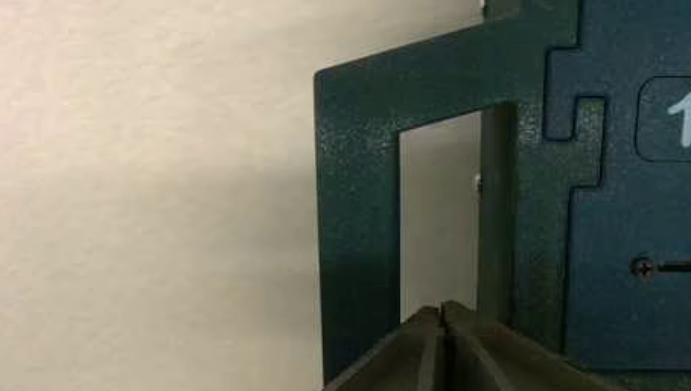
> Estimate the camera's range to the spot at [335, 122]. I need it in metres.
It's 0.131 metres away.
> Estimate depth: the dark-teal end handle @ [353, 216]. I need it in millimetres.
Somewhere near 133 millimetres.
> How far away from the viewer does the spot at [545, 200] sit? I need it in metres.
0.124 metres.
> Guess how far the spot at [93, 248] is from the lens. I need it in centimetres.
It's about 23.2 centimetres away.
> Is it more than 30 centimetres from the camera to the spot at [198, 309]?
No.
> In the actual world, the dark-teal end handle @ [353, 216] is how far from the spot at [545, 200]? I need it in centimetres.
I'd say 3.8 centimetres.
